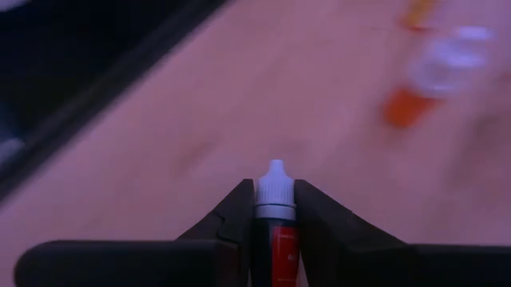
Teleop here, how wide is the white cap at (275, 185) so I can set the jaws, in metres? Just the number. 0.013
